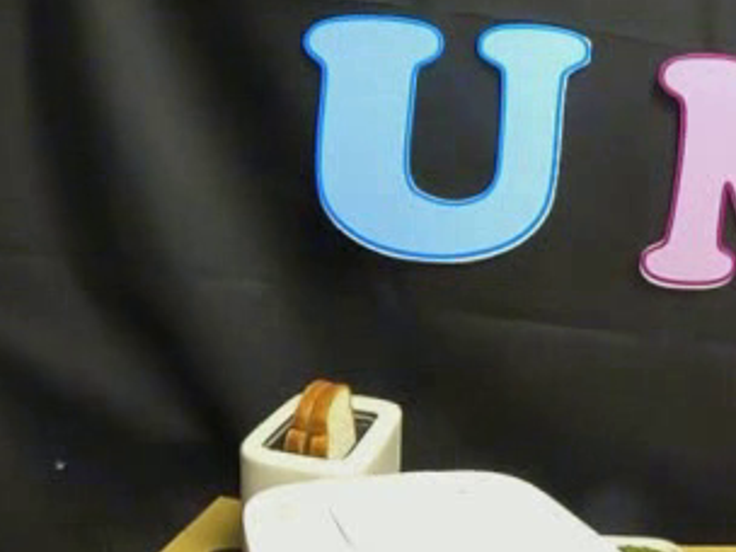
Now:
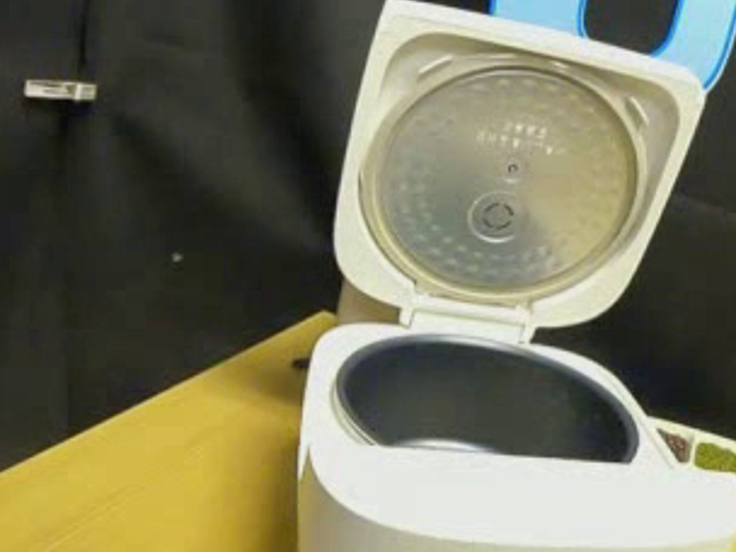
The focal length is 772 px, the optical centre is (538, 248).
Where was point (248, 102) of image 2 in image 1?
[94, 303]
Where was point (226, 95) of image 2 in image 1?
[72, 292]
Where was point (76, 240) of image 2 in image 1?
out of view
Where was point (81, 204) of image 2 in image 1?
out of view
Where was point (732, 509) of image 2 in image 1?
out of view
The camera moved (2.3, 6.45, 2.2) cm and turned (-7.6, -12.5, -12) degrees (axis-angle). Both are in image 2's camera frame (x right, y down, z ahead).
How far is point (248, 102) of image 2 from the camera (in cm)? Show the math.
In image 1: (94, 303)
Lens distortion: too large to triangulate
Depth by eye ≈ 93.1 cm
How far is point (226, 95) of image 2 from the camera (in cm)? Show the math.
In image 1: (72, 292)
Lens distortion: too large to triangulate
Depth by eye ≈ 92.3 cm
